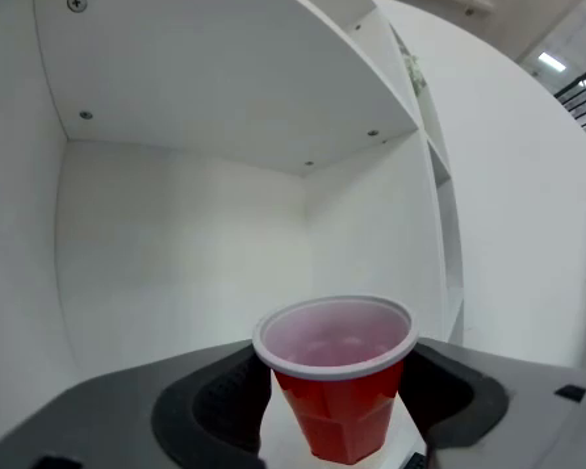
What's the distance from my viewpoint to the spot at pixel 425,160? Roughly is fine. Reply in plain English.

The z-distance from the camera to the spot at pixel 425,160 is 0.22 m.

which is nearer, the spot at pixel 309,385 or the spot at pixel 396,167
Reply in plain English.

Looking at the spot at pixel 309,385 and the spot at pixel 396,167, the camera sits closer to the spot at pixel 309,385.

At which pixel can you see the red cup, and how far away, in meters?

337,373, 0.05 m

